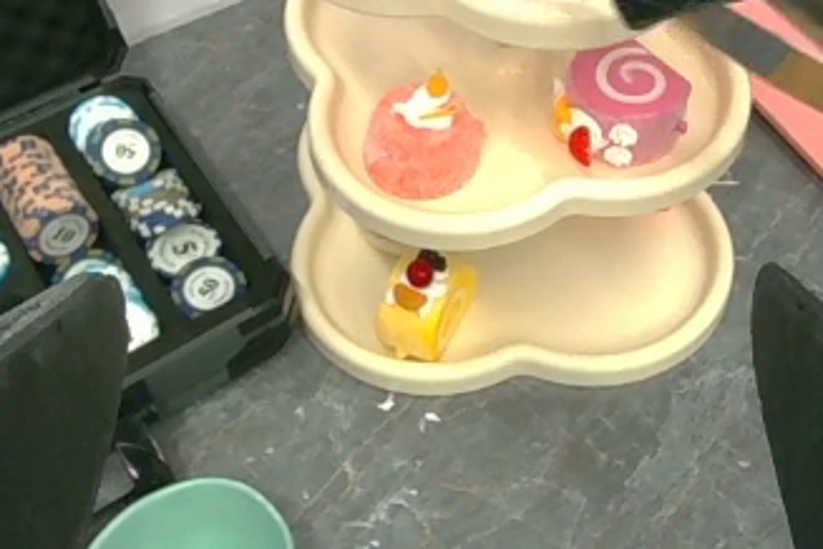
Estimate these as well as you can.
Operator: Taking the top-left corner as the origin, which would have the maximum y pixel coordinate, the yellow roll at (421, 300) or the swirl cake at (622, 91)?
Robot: the yellow roll
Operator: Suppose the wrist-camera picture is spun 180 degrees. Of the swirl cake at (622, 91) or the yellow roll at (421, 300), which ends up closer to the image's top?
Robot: the yellow roll
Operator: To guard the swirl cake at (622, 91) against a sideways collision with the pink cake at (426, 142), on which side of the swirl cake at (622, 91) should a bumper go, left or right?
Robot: left
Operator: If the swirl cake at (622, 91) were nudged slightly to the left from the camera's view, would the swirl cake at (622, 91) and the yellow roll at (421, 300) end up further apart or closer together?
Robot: closer together
